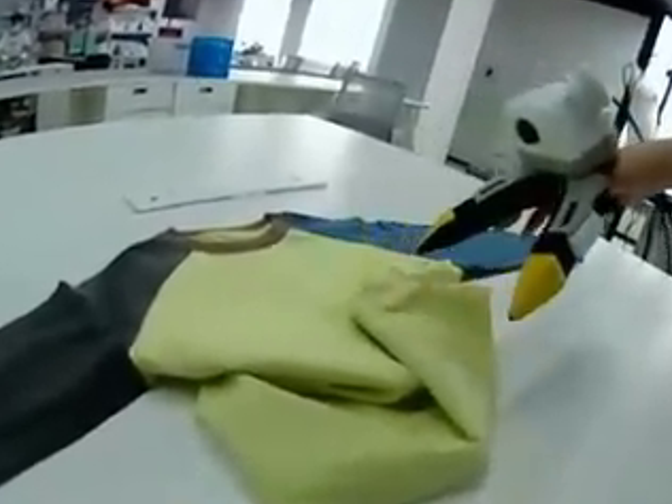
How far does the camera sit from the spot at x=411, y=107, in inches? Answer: 149.5in
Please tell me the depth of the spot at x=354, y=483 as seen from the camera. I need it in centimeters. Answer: 19.2cm
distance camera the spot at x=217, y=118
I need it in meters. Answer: 1.105m
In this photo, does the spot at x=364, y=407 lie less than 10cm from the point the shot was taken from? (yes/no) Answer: no
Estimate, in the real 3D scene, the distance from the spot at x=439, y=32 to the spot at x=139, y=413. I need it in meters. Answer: 4.717m
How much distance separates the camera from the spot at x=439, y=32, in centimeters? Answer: 416.1cm
